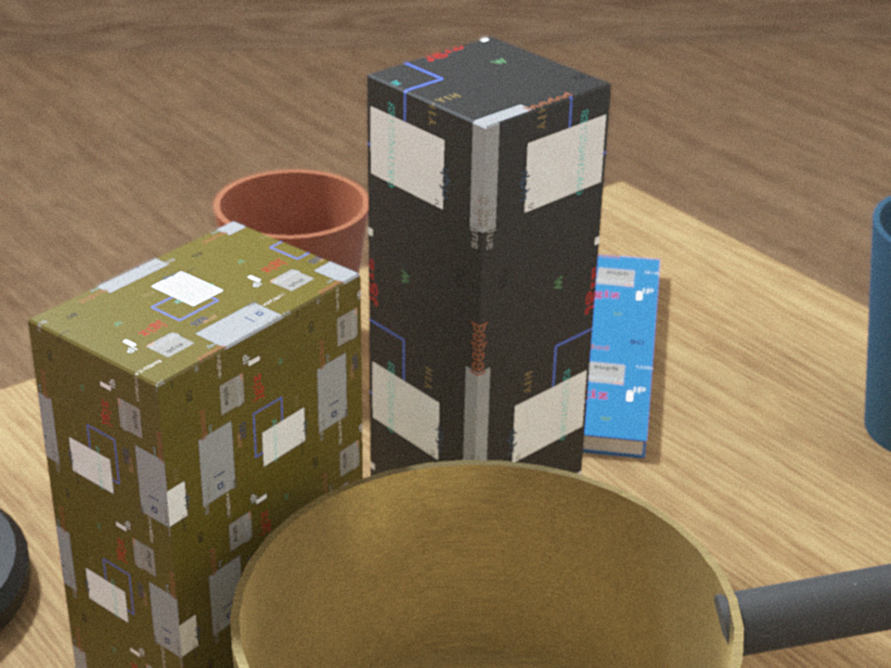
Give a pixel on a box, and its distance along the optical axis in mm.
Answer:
[191, 434], 525 mm

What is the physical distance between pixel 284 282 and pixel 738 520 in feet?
0.887

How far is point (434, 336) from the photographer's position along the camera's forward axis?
0.635 meters

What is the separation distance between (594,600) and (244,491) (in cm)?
14.6

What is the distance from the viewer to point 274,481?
22.47 inches

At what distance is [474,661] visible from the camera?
0.630 metres

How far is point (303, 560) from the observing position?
57.3 cm

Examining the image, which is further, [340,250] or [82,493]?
[340,250]

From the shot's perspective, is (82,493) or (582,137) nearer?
(82,493)

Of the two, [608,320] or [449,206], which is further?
[608,320]

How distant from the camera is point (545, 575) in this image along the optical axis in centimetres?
61.2

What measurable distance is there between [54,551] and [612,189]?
18.65 inches

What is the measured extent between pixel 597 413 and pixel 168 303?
29.0cm

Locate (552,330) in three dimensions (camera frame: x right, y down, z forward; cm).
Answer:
(4.4, -0.1, 64.4)

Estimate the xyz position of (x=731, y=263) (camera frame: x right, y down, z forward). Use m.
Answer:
(0.172, -0.043, 0.937)

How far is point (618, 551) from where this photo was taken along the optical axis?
588 millimetres

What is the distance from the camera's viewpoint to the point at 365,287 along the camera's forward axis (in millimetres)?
903

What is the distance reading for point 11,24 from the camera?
3.729m
